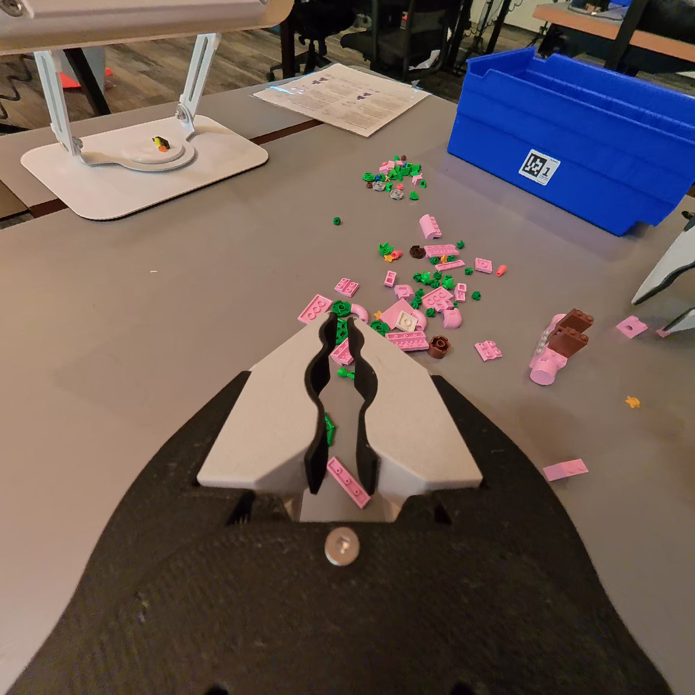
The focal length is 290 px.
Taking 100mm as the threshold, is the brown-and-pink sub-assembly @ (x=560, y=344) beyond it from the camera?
yes

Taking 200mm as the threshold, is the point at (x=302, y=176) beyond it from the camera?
yes

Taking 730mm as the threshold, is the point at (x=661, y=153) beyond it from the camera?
no

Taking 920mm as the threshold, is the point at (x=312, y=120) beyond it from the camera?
no

